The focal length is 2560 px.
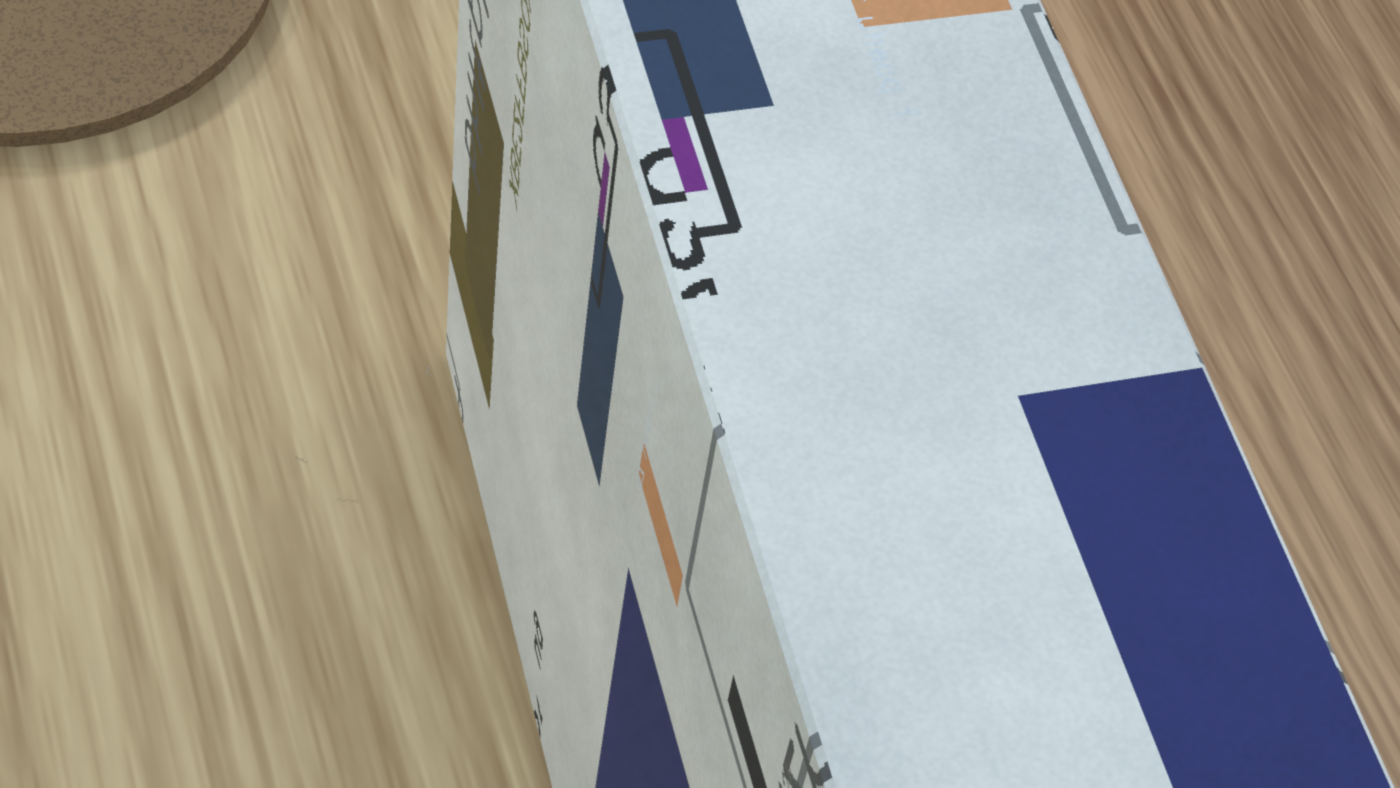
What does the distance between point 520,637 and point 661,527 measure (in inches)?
5.18

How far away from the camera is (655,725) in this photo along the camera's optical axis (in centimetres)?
33.4

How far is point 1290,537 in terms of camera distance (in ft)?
4.43

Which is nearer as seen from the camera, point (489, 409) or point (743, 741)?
point (743, 741)

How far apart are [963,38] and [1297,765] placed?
0.10 metres

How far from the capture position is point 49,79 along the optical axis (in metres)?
0.50

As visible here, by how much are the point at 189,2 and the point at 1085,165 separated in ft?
0.87

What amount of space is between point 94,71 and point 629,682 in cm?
21.9

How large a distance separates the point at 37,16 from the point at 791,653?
306 millimetres

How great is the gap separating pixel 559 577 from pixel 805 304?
4.48 inches

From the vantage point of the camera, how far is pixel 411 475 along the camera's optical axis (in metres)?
0.46

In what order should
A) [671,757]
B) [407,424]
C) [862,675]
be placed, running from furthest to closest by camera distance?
[407,424] > [671,757] > [862,675]

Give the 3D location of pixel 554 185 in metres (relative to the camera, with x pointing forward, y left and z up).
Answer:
(0.348, 0.020, 0.028)

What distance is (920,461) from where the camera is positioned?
0.909 feet

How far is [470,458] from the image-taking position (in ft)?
1.53

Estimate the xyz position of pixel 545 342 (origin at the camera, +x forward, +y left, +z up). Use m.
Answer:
(0.372, 0.022, 0.007)

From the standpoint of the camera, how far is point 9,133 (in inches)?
19.48

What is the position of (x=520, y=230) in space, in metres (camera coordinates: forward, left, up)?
(0.379, 0.027, 0.024)

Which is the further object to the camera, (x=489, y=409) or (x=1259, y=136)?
(x=1259, y=136)

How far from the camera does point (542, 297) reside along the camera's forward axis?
369mm

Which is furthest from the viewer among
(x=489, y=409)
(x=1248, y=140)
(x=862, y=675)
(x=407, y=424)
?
(x=1248, y=140)

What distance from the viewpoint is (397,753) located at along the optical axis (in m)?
0.43
